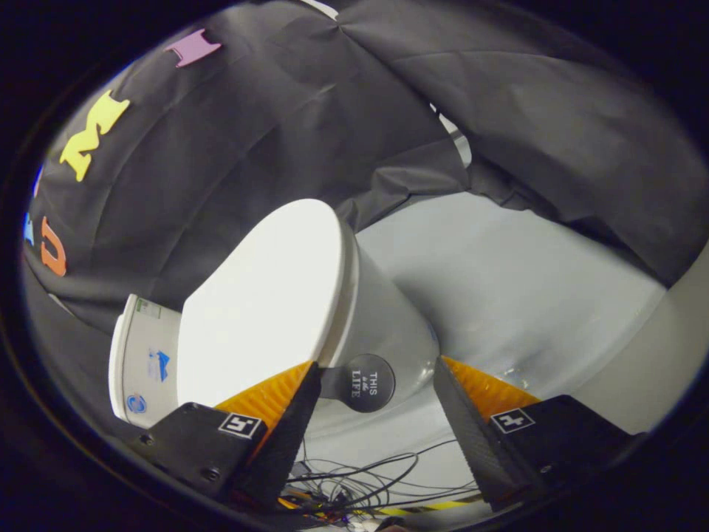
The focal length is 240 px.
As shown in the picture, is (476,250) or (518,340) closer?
(518,340)

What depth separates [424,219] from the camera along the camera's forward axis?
79.2 centimetres

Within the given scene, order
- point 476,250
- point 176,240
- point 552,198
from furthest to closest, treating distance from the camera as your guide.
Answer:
point 176,240 > point 476,250 > point 552,198

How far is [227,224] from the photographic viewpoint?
87.3 cm

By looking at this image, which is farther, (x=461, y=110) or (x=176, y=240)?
(x=176, y=240)

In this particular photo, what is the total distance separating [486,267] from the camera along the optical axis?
1.812 feet

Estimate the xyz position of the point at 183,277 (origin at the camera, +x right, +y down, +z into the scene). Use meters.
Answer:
(-0.815, 0.056, 0.908)

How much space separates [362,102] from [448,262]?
0.659 meters

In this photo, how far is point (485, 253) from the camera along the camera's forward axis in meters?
0.575

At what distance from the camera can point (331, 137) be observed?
0.745 metres

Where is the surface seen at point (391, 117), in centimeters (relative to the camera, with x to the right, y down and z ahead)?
(10.4, -55.7, 62.2)

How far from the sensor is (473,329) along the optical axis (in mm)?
490

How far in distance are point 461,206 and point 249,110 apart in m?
0.854

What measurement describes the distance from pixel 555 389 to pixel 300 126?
1146 millimetres

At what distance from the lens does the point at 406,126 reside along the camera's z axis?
636 mm

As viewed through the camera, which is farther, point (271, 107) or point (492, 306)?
point (271, 107)

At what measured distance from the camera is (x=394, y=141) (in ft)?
2.312

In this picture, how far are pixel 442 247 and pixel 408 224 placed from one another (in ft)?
0.636

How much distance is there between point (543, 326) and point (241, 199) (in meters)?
1.078

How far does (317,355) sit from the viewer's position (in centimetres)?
16.6

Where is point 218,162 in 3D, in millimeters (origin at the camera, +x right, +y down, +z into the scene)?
(-513, -432, 689)

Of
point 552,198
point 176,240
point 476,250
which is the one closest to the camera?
point 552,198

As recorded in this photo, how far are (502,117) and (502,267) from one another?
16.68 inches
